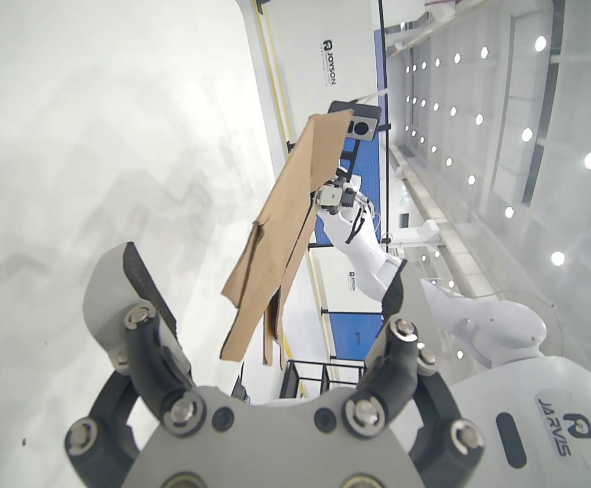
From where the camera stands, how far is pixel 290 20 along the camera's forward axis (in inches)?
92.87

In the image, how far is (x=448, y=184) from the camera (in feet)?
19.11

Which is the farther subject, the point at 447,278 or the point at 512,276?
the point at 447,278

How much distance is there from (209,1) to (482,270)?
6082 mm

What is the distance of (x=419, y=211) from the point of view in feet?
19.88

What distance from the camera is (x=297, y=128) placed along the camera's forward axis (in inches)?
114.02

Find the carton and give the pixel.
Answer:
(280, 223)

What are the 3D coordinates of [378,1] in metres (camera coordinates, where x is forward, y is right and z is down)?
(2.155, 0.772, -2.232)

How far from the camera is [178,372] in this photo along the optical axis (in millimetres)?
67

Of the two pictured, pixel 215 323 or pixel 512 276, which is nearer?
pixel 215 323

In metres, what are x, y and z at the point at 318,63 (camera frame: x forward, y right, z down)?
(2.505, 0.244, -1.887)

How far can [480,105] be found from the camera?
4589 mm

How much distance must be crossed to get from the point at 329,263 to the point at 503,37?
4777 millimetres

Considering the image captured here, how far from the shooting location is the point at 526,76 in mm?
3627

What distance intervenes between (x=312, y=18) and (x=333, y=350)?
4.54m

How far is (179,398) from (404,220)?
269.07 inches

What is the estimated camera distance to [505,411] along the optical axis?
12.53 inches

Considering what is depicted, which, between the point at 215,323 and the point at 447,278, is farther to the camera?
the point at 447,278
